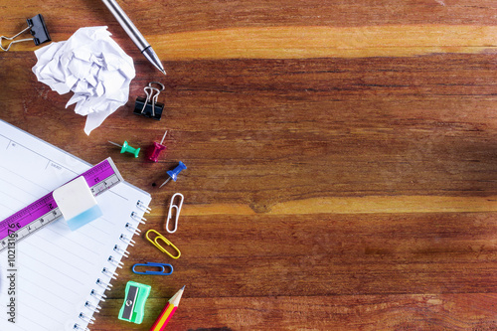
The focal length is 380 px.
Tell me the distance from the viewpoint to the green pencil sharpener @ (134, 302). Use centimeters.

about 26.7 cm

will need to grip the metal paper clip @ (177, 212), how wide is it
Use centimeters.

about 0.8 cm

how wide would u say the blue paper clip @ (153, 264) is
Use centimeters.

about 0.8 cm

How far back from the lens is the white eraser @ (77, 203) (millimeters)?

about 260 mm

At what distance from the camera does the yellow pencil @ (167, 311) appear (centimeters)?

about 26.9 cm

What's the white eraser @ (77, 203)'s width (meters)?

about 0.024 m

